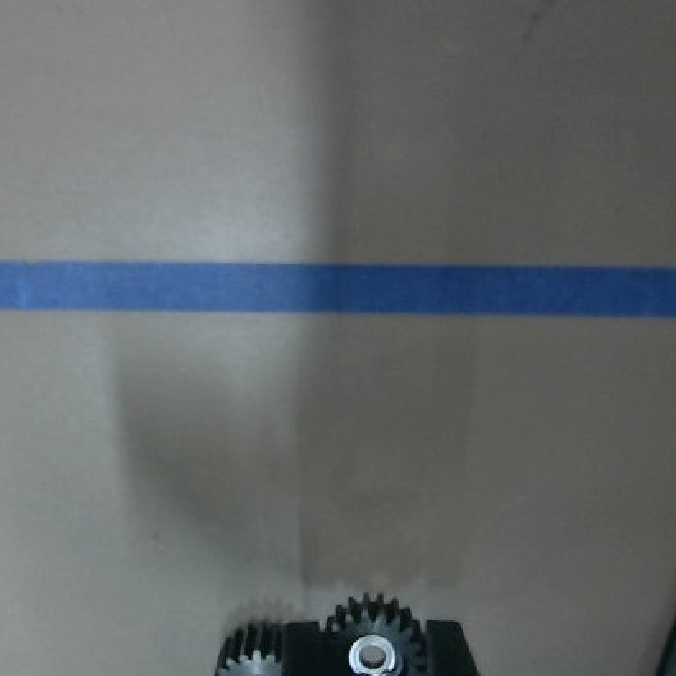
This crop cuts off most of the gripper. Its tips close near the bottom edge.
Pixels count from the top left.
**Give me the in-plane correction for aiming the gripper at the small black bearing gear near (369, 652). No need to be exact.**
Left: 1 mm; up: 7 mm

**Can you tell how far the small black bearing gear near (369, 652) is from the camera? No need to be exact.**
About 154 mm

